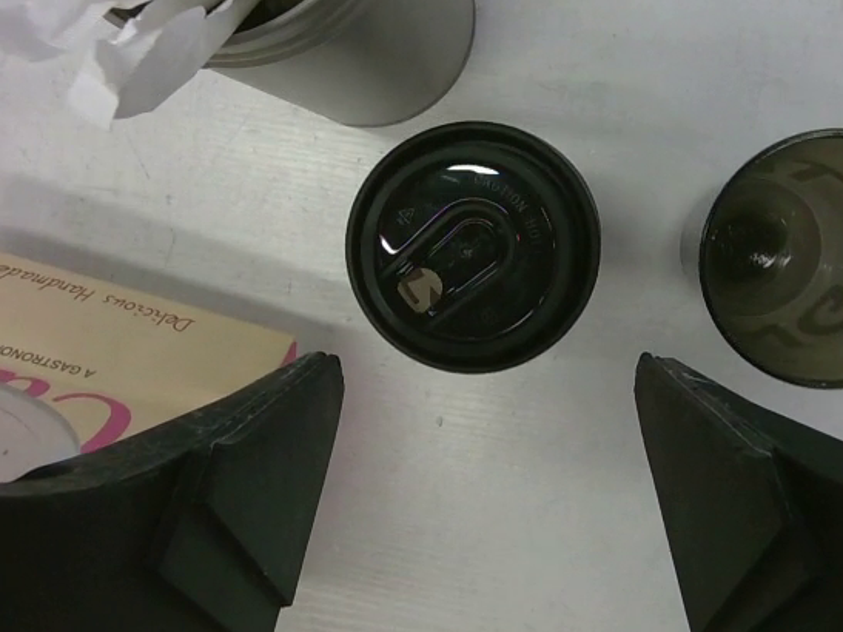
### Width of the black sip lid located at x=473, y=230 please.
around 86 mm

